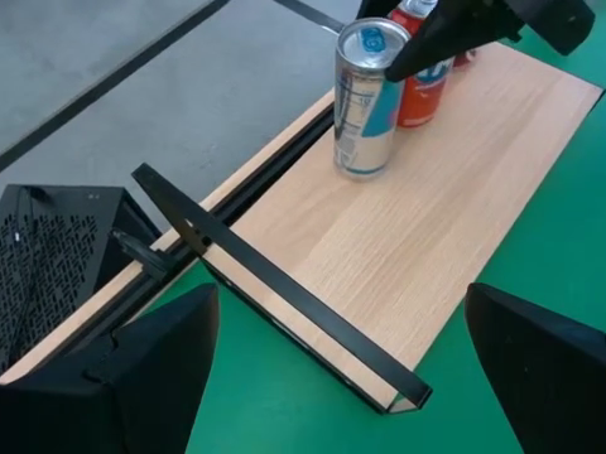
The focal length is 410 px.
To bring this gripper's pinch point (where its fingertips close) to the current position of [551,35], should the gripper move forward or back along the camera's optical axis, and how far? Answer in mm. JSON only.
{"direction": "forward", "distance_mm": 103}

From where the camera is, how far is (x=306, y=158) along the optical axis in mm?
423

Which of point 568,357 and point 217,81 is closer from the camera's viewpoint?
point 568,357

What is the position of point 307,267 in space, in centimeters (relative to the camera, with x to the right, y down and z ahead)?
(0.4, 3.7, 36.5)

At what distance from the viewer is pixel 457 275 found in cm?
35.6

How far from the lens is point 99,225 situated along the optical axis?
773 millimetres

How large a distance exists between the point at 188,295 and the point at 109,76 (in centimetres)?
202.6

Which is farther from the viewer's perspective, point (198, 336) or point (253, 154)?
point (253, 154)

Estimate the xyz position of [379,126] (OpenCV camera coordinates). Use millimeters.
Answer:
(63, -82, 336)

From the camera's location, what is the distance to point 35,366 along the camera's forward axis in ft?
1.178

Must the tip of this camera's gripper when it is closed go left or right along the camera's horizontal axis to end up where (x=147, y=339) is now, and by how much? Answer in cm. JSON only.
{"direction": "left", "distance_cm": 3.9}

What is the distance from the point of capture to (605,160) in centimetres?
46.5

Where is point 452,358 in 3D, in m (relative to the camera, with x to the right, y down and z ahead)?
(0.136, 0.120, 0.367)

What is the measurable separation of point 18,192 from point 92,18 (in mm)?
1633

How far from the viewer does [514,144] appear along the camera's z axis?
42.1 centimetres

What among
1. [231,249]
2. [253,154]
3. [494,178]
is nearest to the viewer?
[231,249]

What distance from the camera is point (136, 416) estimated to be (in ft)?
0.216

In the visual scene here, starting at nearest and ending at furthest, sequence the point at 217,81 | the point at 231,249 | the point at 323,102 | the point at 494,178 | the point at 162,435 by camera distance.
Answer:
the point at 162,435 < the point at 231,249 < the point at 494,178 < the point at 323,102 < the point at 217,81

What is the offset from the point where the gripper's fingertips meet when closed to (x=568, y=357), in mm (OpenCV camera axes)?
(35, 3, -39)

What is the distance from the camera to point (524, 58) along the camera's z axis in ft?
1.569

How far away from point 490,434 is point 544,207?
247 millimetres

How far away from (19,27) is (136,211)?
1.830 meters

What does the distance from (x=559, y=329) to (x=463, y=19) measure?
228 millimetres

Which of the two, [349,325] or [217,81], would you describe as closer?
[349,325]

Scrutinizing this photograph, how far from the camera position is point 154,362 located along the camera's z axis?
0.071 m

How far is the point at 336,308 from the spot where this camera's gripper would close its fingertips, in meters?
0.243

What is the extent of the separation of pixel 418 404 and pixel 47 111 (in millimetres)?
2000
